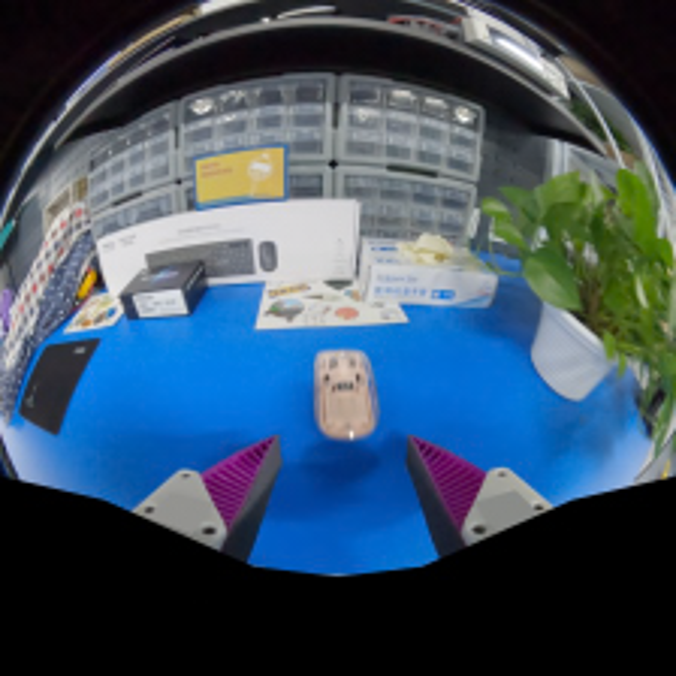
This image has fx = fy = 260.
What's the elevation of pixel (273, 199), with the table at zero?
14.8 centimeters.
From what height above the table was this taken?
21.1 centimeters.
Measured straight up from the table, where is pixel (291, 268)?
2.9 centimeters.
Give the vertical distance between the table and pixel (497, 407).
0.0 centimeters.
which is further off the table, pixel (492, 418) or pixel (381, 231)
Pixel (381, 231).
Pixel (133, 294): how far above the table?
5.0 centimeters.
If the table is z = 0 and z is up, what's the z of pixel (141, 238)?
11.7 centimeters.
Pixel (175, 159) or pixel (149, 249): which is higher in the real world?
Pixel (175, 159).
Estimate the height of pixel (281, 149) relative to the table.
23.0 centimeters.
